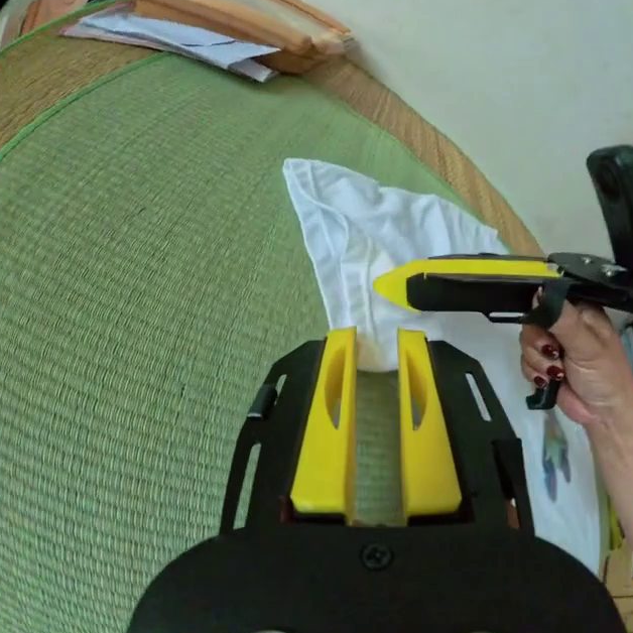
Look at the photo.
distance from camera to the surface at (418, 474) = 6 cm
the surface at (311, 499) to the surface at (207, 159) dist = 24 cm
depth reading for the surface at (311, 499) = 6 cm
larger camera distance the surface at (199, 206) or the surface at (306, 512) = the surface at (199, 206)
distance camera to the surface at (207, 159) = 21 cm
